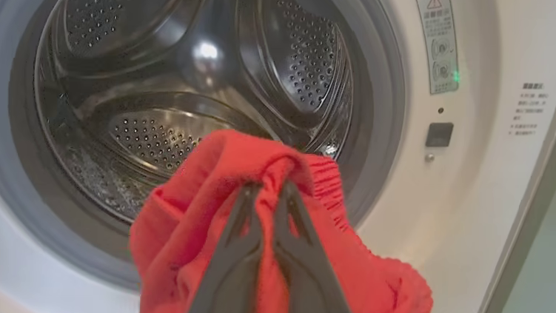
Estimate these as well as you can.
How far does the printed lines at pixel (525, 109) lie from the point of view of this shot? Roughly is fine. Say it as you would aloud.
twelve inches
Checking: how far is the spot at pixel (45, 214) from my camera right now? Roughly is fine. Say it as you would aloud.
twelve inches
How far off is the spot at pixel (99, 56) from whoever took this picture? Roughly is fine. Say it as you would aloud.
twenty-two inches
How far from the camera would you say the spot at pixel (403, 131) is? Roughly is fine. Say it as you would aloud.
twelve inches
